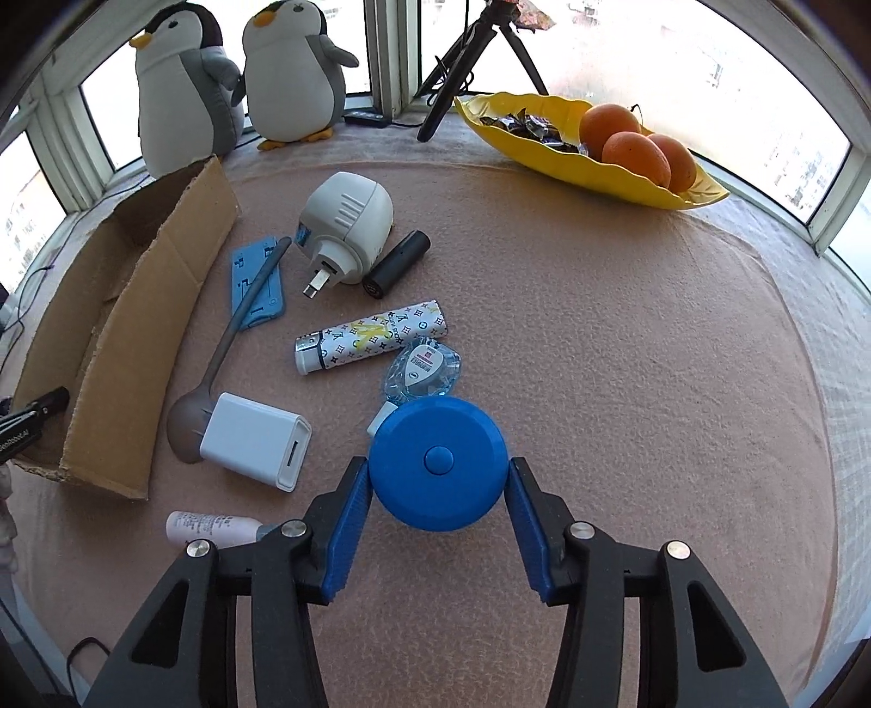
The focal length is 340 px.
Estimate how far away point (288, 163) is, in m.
0.292
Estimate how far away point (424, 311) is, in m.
0.178
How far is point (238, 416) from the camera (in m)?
0.137
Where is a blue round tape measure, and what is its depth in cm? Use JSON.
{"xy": [436, 456], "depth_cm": 11.0}
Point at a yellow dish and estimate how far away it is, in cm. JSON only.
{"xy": [582, 170], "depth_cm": 21.1}
